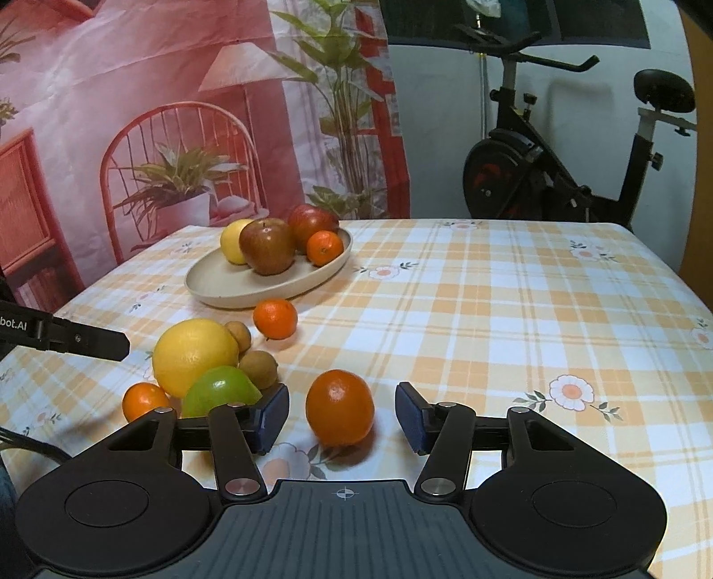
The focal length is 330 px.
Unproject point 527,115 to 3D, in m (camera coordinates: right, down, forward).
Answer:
(0.683, -0.717, 0.921)

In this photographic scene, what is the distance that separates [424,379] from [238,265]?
0.298m

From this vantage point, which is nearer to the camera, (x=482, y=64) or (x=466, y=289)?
(x=466, y=289)

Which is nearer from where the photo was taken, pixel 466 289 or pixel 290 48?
pixel 466 289

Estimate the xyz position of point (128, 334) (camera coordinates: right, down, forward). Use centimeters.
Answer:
(-24.0, 2.6, 32.0)

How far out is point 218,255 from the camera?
416 mm

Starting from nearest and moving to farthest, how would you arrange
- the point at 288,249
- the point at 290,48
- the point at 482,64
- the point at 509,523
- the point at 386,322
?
1. the point at 509,523
2. the point at 386,322
3. the point at 288,249
4. the point at 290,48
5. the point at 482,64

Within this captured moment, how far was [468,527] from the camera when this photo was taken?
0.045 metres

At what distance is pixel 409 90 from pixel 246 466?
5.125 feet

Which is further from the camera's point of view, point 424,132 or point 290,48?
point 424,132

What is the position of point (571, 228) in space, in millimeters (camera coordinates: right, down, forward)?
(323, -116, 375)

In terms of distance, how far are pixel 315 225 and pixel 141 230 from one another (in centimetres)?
57.7

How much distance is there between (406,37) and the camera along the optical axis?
3.775 feet

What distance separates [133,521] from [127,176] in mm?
825

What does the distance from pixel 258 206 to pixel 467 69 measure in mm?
1266

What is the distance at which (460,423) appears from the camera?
0.083m

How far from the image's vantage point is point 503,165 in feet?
3.599

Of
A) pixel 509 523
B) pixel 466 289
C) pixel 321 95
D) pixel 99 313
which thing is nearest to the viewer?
pixel 509 523

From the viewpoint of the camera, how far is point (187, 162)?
689 mm

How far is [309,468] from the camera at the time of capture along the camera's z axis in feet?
0.526

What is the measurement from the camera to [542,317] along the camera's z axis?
22.9 cm

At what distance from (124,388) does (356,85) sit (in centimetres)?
97.2

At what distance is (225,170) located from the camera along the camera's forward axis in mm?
751
